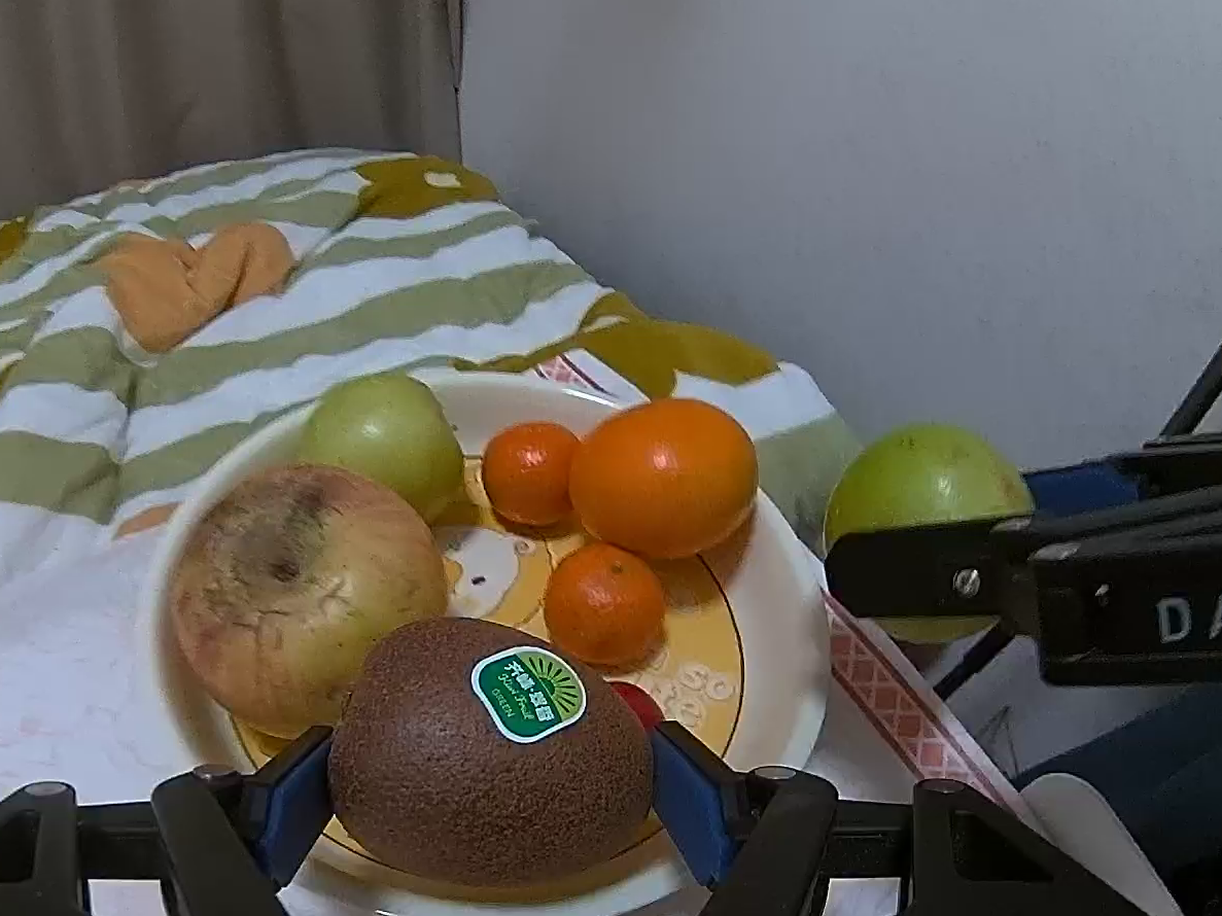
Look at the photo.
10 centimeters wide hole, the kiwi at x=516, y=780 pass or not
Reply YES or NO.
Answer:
YES
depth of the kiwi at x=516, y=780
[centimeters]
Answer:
12.3
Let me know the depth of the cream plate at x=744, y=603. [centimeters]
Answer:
24.5
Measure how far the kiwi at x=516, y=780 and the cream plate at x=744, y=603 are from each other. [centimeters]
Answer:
14.6
